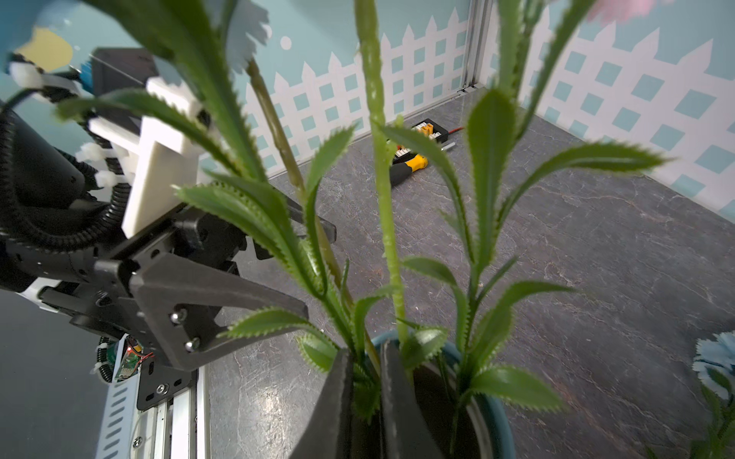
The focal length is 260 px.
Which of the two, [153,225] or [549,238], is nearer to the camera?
[153,225]

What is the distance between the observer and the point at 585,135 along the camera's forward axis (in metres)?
0.505

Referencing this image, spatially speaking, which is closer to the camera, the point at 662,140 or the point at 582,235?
the point at 582,235

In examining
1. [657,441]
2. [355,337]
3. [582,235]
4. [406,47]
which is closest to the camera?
[355,337]

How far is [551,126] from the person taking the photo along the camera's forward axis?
51.5cm

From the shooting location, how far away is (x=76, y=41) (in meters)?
0.377

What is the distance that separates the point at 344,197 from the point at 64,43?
462mm

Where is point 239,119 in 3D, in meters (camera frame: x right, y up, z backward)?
(-0.030, 0.024, -0.064)

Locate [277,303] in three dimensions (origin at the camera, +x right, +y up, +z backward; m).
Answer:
(-0.044, -0.040, -0.135)

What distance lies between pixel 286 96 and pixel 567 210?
0.554 meters

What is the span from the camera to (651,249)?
13.39 inches

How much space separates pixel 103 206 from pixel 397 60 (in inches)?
24.00

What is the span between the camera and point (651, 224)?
0.360m

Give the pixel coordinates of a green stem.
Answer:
(274, 118)

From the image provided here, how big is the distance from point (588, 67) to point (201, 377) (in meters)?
0.769

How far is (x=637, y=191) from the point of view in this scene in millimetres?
395

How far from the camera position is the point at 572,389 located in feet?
0.880

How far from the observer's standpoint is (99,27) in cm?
37.7
